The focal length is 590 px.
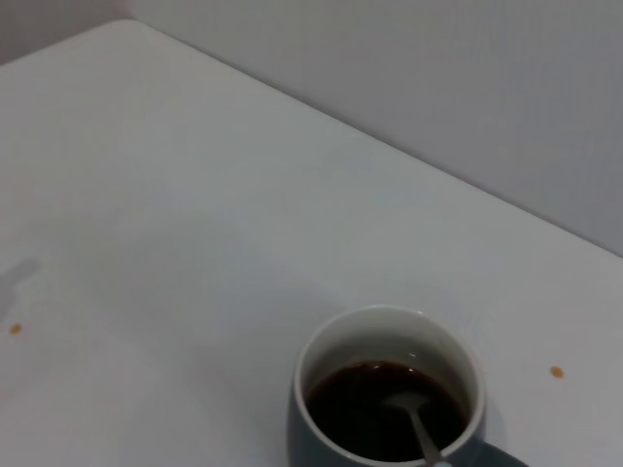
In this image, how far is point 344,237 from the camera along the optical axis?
1.397 feet

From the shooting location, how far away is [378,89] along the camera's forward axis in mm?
472

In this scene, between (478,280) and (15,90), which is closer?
(478,280)

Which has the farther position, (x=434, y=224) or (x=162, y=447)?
(x=434, y=224)

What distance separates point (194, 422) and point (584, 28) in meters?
0.305

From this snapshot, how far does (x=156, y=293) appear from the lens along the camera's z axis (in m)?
0.393

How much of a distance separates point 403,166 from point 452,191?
4.6 cm

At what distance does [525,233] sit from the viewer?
1.393 ft

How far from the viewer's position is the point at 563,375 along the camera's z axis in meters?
0.345

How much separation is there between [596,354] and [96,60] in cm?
53.6

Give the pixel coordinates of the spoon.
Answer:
(417,424)

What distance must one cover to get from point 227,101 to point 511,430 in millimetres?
380

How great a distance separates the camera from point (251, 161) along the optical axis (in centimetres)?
49.1

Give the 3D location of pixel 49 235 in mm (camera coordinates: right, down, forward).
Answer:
(-196, 1, 434)

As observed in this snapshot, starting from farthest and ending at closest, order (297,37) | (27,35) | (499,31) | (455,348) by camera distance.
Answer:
(27,35) → (297,37) → (499,31) → (455,348)

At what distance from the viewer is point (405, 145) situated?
49.1 centimetres

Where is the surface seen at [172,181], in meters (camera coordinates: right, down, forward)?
(-0.117, -0.043, 0.475)

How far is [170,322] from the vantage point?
0.376m
